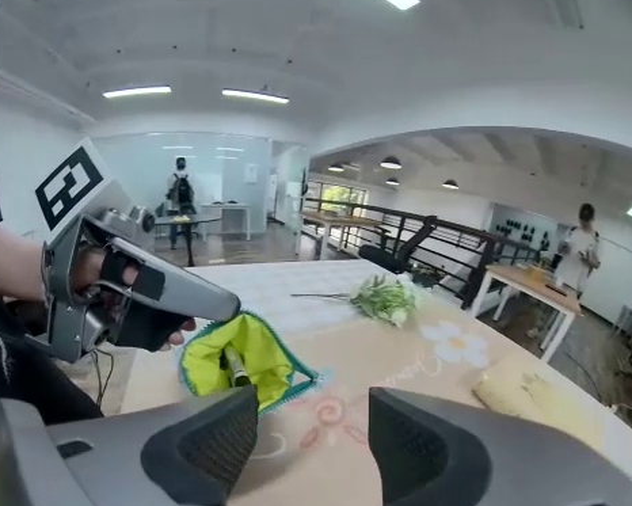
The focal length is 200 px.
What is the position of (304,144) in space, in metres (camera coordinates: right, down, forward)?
(-0.282, -2.789, 5.065)

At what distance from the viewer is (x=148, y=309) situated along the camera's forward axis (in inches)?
5.36

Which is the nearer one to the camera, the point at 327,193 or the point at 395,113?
the point at 395,113

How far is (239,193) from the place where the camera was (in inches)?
182.40

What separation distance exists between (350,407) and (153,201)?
16.754ft

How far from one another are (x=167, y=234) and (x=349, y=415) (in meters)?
4.703

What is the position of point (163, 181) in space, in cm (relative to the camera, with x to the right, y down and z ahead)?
(-320.8, -164.6, 374.7)

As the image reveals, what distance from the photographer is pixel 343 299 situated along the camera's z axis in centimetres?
52.6

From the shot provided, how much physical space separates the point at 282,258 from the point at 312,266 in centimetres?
289.2

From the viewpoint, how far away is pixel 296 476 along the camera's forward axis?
12.8 centimetres

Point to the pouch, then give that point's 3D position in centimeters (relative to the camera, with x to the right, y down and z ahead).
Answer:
[261, 352], at (-4.4, 7.8, 14.7)

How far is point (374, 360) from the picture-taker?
0.315 metres

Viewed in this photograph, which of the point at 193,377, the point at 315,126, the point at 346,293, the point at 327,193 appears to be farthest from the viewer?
the point at 327,193

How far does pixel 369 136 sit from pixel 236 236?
3.492 meters

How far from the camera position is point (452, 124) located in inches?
85.17

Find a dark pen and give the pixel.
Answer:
(235, 369)

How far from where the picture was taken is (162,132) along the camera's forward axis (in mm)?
3525

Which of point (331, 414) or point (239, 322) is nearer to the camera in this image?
point (239, 322)

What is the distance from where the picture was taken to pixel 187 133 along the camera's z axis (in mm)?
3814
